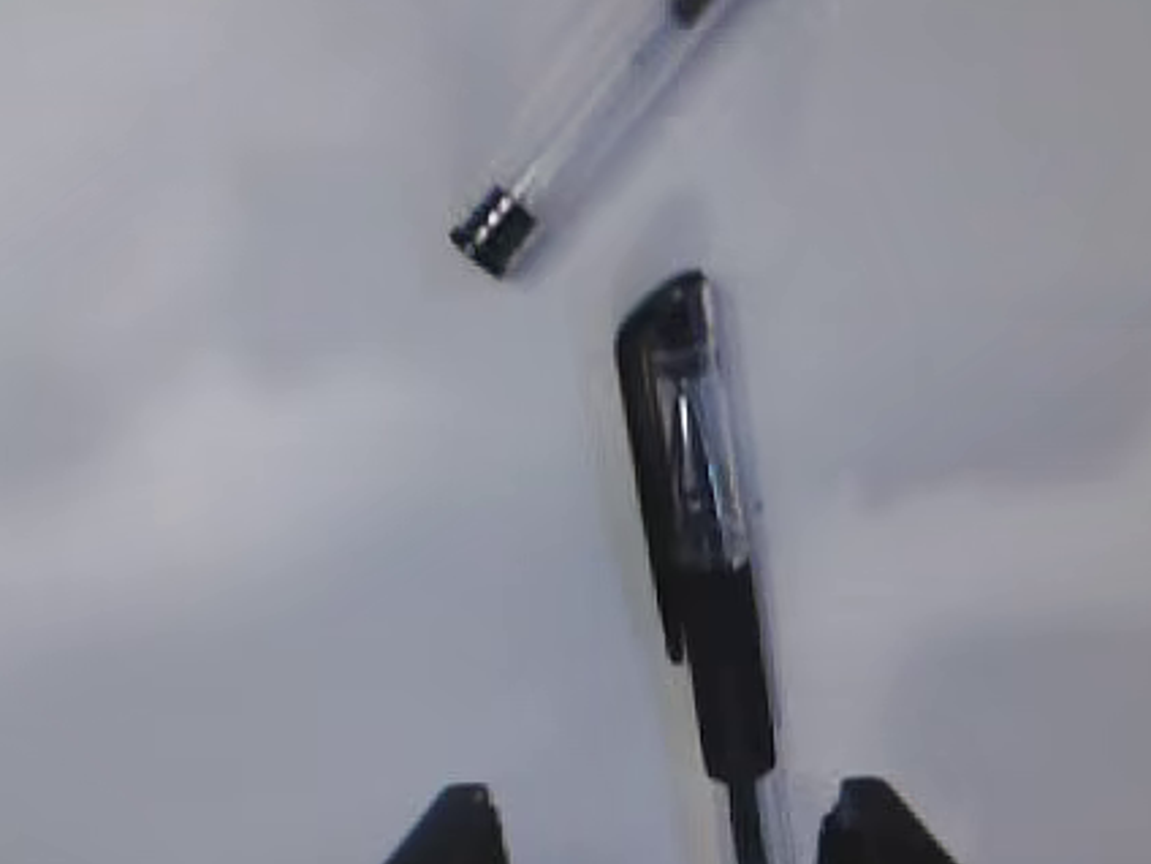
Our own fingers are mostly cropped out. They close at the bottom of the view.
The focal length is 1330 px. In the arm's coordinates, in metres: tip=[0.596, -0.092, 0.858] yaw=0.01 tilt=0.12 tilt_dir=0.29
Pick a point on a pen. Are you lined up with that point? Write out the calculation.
Pen: at (614, 80)
Going straight down, the gripper lands at: (591, 550)
Error right in the image ≈ 0.005 m
Error up in the image ≈ 0.060 m
Image right, in the arm's axes = (cos(yaw), sin(yaw)) = (cos(0.01), sin(0.01)) = (1.000, 0.010)
Image up, in the arm's axes = (-sin(yaw), cos(yaw)) = (-0.010, 1.000)
Move = error right * image right + error up * image up = 0.005 * (1.000, 0.010) + 0.060 * (-0.010, 1.000) = (0.004, 0.060) m
Target = tip + move = (0.596, -0.092) + (0.004, 0.060) = (0.600, -0.032) m
Distance to move = sqrt(0.004^2 + 0.060^2) = 0.060 m
Lined up (within 0.02 m)? 0.060 >= 0.02, so no
